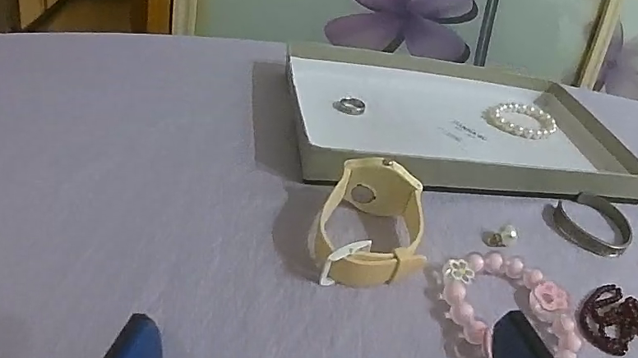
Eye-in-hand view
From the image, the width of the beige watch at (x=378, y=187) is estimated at 6 cm.
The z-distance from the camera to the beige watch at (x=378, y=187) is 29 cm.
